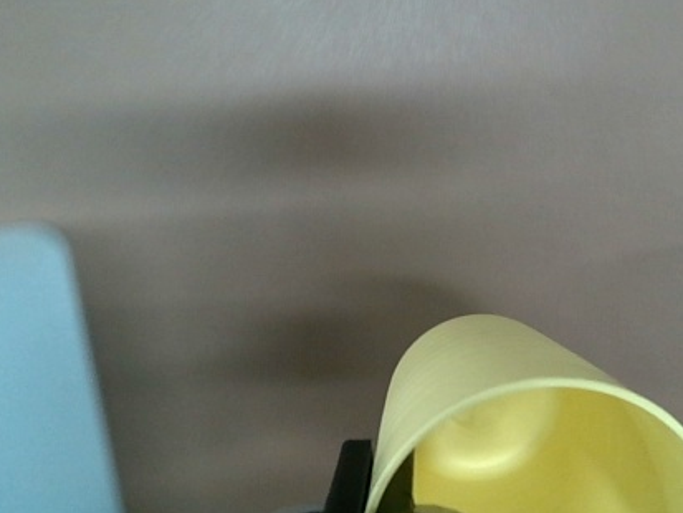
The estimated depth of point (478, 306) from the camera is 0.256 meters.
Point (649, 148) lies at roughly 0.237 meters from the camera.
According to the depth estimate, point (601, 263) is 0.251 meters from the camera.
